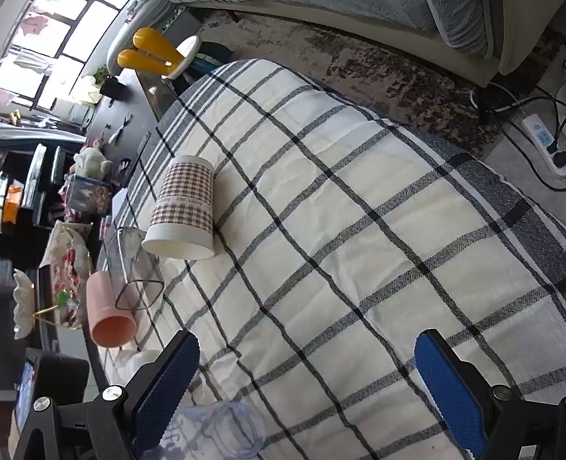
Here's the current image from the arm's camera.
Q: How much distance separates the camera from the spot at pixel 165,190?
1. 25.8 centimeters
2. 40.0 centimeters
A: 1.
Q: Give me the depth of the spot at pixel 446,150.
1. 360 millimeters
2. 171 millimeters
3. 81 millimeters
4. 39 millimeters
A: 2.
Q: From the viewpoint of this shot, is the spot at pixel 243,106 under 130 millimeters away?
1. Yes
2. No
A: 2.
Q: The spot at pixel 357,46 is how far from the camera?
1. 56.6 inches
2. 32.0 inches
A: 2.
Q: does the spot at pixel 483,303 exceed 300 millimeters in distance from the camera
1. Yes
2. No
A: 2.
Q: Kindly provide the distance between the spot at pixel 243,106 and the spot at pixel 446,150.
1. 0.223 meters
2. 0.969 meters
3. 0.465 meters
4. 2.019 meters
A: 1.
